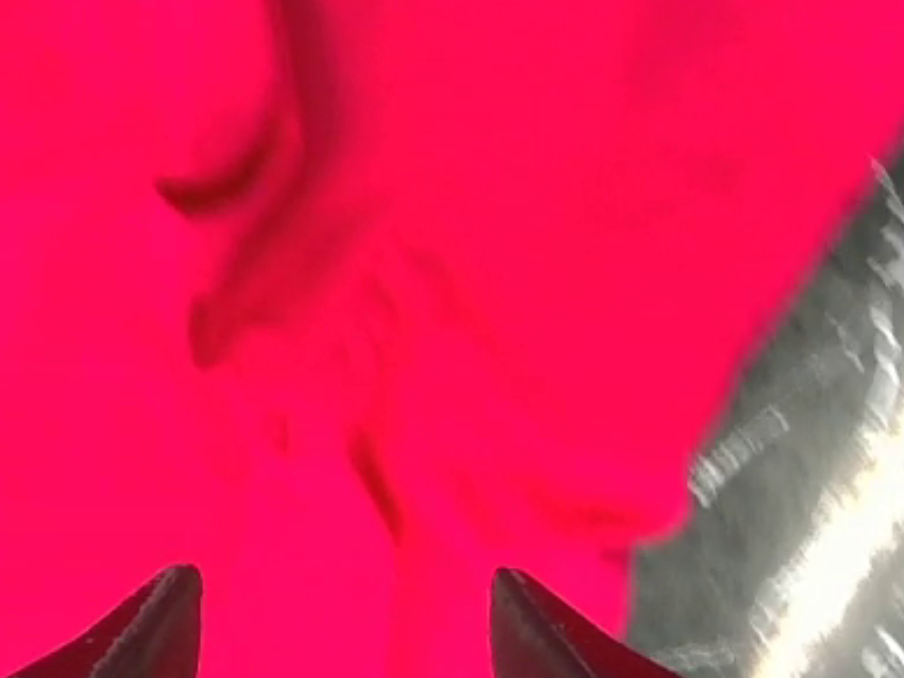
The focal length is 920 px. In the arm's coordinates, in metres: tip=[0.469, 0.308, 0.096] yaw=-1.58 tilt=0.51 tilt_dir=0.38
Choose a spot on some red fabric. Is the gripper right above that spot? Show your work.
Red fabric: at (371, 229)
Going straight down, the gripper lands at: (409, 428)
Error right in the picture ≈ -0.009 m
Error up in the picture ≈ 0.046 m
Picture right, in the arm's axes = (cos(yaw), sin(yaw)) = (cos(-1.58), sin(-1.58)) = (-0.009, -1.000)
Picture up, in the arm's axes = (-sin(yaw), cos(yaw)) = (1.000, -0.009)
Move = error right · picture right + error up · picture up = -0.009 · (-0.009, -1.000) + 0.046 · (1.000, -0.009) = (0.046, 0.009) m
New position = tip + move = (0.469, 0.308) + (0.046, 0.009) = (0.515, 0.317) m
Length of the move = √(0.046² + 0.009²) = 0.047 m
Lined up (within 0.02 m)? 0.047 ≥ 0.02, so no
